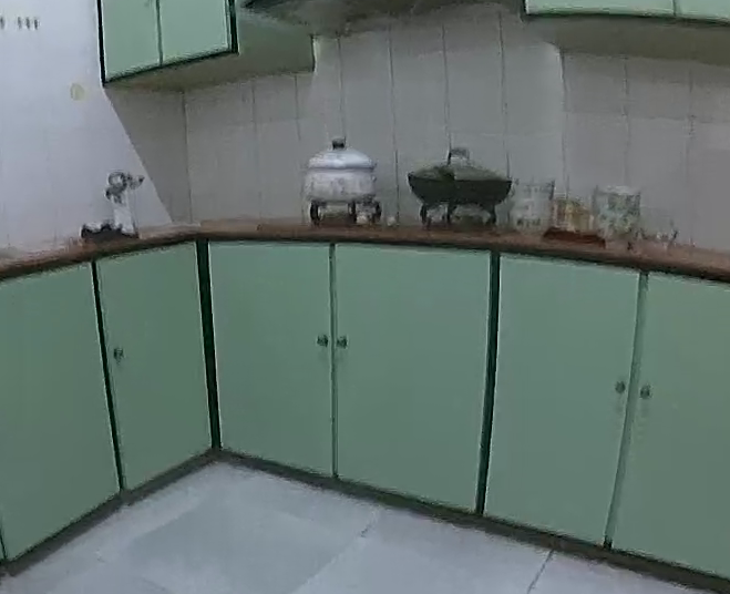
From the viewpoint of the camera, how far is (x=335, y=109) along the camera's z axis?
2386 millimetres

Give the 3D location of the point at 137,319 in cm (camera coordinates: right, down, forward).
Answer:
(-64.0, 5.2, 186.4)

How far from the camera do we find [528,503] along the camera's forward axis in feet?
5.481

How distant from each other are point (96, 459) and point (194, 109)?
1.571 metres

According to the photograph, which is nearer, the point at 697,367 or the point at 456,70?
the point at 697,367

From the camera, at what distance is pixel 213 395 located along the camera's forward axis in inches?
85.27

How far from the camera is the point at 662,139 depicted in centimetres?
185.5

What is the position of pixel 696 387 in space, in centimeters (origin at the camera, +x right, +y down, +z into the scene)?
(76.1, 15.9, 141.8)

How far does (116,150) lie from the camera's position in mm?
2416

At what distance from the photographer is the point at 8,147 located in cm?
201.6

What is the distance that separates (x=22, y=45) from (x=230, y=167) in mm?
949

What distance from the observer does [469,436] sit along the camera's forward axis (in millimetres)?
1735

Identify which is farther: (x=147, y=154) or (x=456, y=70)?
(x=147, y=154)

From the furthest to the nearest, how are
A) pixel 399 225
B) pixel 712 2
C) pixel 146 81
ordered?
1. pixel 146 81
2. pixel 399 225
3. pixel 712 2

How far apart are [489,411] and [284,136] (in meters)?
1.345

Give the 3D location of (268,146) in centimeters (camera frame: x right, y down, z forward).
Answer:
(-34.5, -58.1, 255.0)

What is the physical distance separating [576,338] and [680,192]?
67.7 centimetres

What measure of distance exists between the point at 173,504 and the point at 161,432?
224 millimetres

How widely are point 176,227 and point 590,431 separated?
1444 millimetres

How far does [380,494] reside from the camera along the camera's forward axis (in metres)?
1.949

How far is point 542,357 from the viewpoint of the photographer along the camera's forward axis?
63.31 inches

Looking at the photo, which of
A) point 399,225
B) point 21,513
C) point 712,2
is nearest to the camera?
point 712,2
